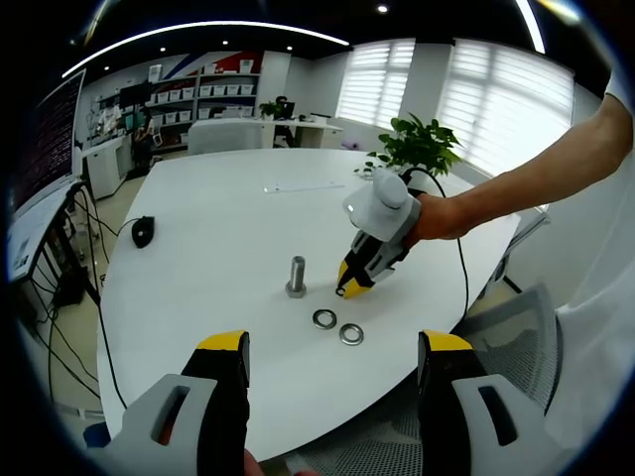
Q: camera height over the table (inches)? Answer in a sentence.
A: It's 10.4 in up.
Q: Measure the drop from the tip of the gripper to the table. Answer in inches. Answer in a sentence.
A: I'd estimate 5.9 in.
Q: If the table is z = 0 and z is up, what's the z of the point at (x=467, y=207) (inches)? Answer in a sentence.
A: Its height is 8.0 in.
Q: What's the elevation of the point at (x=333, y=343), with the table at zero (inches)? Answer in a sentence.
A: Its height is 0.0 in.
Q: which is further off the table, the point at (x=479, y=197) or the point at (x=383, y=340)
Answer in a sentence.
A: The point at (x=479, y=197) is higher.
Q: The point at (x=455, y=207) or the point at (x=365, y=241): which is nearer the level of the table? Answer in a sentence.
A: It's the point at (x=365, y=241).
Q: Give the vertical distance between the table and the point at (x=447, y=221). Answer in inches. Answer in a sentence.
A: Its height is 7.0 in.
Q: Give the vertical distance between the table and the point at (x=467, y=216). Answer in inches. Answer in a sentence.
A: Its height is 7.6 in.
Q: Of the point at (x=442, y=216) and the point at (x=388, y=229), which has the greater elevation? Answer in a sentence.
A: It's the point at (x=442, y=216).
